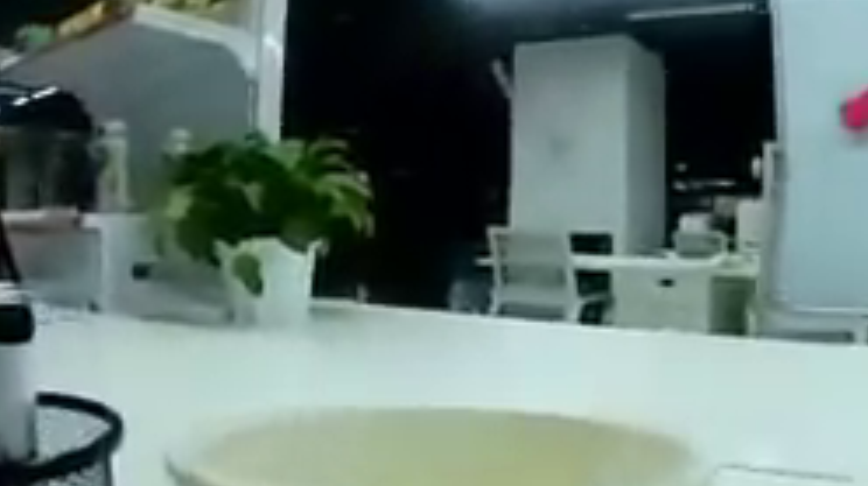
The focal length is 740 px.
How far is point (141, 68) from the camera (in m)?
1.43
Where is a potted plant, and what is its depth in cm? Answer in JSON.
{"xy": [253, 204], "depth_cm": 103.5}
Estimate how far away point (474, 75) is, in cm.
624.2
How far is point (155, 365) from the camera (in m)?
0.78
